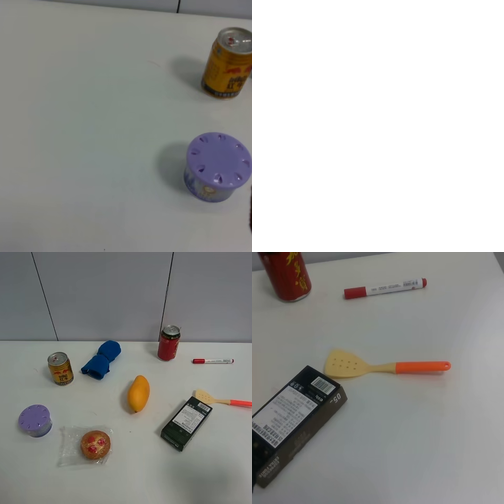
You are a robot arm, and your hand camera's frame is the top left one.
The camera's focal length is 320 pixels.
The span of the yellow can near (229,63) along its longest direction is 10.9 centimetres.
The yellow can near (229,63) is approximately 6.6 centimetres in width.
Seen from the camera, the yellow can near (229,63) lies at a depth of 46.9 centimetres.
From the image, the width of the purple round container near (218,166) is estimated at 8.7 centimetres.
From where the picture was taken, the purple round container near (218,166) is about 37.3 centimetres away.
